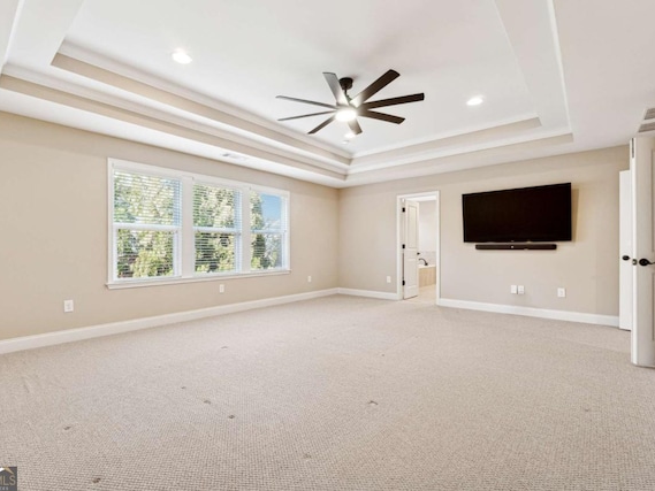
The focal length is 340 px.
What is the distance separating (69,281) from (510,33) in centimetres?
476

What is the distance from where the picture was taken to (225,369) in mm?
2892

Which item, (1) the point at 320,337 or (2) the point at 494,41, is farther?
(1) the point at 320,337

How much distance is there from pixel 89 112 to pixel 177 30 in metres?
1.42

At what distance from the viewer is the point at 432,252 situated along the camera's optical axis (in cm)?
1048

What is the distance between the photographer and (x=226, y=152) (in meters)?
4.66

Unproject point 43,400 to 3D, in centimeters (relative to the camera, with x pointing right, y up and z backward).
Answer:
(-198, -108, -225)

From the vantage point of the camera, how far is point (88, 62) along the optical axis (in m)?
2.92

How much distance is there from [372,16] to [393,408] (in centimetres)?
277

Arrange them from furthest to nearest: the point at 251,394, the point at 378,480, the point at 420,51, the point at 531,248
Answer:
the point at 531,248, the point at 420,51, the point at 251,394, the point at 378,480

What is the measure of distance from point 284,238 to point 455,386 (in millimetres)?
4358

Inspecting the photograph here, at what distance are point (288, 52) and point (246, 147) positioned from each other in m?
2.07

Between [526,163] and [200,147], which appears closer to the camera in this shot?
[200,147]

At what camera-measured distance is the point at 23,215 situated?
3347 mm

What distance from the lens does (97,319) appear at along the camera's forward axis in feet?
12.7

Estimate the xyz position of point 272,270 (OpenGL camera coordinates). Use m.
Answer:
(-1.02, -0.46, -6.09)

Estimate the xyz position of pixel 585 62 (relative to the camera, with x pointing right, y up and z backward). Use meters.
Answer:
(1.90, 1.35, -2.57)

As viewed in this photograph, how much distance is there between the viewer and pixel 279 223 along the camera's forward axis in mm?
6326

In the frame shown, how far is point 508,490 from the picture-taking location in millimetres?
1521

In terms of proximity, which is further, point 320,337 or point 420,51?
point 320,337

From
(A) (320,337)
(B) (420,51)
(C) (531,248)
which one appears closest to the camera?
(B) (420,51)

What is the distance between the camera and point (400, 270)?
22.1 feet

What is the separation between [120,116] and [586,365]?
515 centimetres
